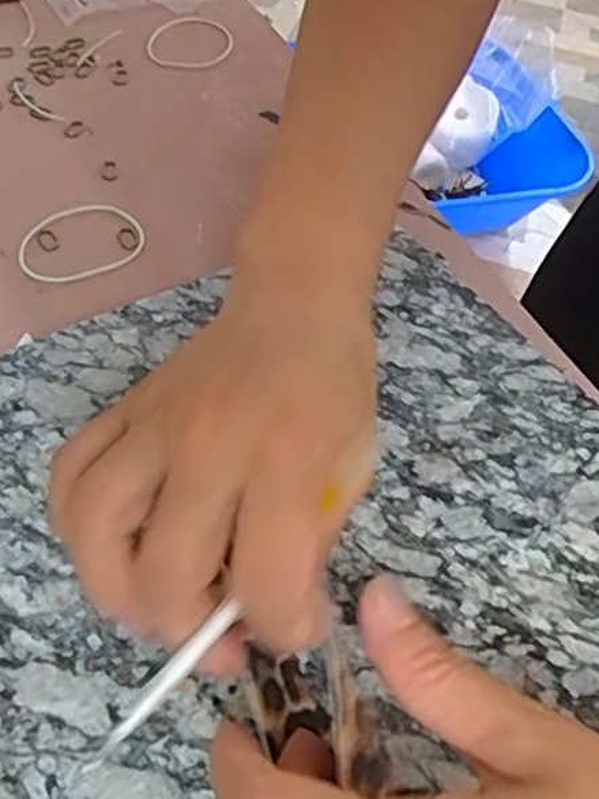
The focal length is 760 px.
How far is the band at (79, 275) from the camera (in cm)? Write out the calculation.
Opposite edges: (17, 263), (142, 226)
Actual span ≈ 6.8 cm
Span in the image = √((142 − 17)² + (263 − 226)²) = 130 px
Distance = focal length × actual span / span in the image = 760 × 6.8 / 130 = 39.8 cm
